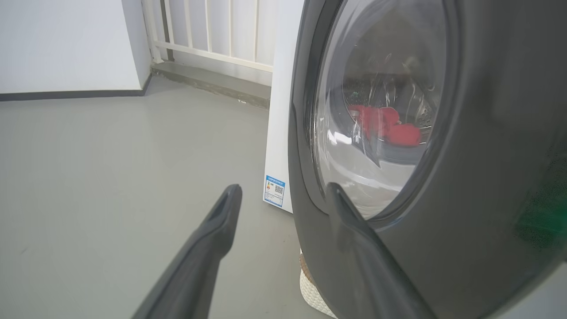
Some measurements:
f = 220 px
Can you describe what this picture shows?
A dark gripper with two fingers is in front of a front-loading laundry machine with its round door open, on a plain floor near a wall and a railing.
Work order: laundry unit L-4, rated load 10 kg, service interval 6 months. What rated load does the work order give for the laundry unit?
10 kg.
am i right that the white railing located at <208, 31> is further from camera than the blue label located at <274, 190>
Yep
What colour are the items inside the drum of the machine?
The items inside the drum are red.
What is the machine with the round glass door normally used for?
Washing laundry.
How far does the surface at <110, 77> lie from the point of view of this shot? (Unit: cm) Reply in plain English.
Around 114.2 centimetres.
